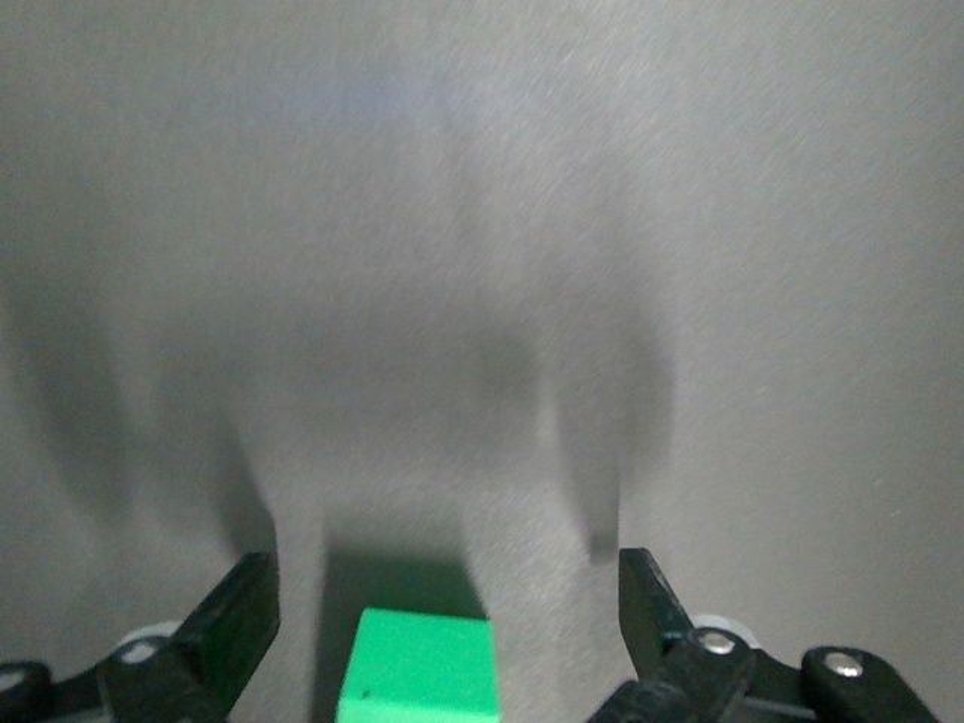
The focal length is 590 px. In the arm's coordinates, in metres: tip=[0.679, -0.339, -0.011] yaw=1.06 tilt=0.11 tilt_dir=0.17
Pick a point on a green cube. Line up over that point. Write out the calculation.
Green cube: pixel (424, 663)
Going straight down, the gripper lands at: (450, 588)
Offset right in the picture ≈ -0.007 m
Offset up in the picture ≈ -0.003 m
Picture right, in the arm's axes = (cos(yaw), sin(yaw)) = (cos(1.06), sin(1.06)) = (0.489, 0.872)
Picture up, in the arm's axes = (-sin(yaw), cos(yaw)) = (-0.872, 0.489)
Move = offset right * picture right + offset up * picture up = -0.007 * (0.489, 0.872) + (-0.003) * (-0.872, 0.489) = (-0.001, -0.008) m
Target = tip + move = (0.679, -0.339) + (-0.001, -0.008) = (0.678, -0.347) m
Distance to move = sqrt((-0.001)^2 + (-0.008)^2) = 0.008 m
Lined up already (within 0.02 m)? 0.008 < 0.02, so yes
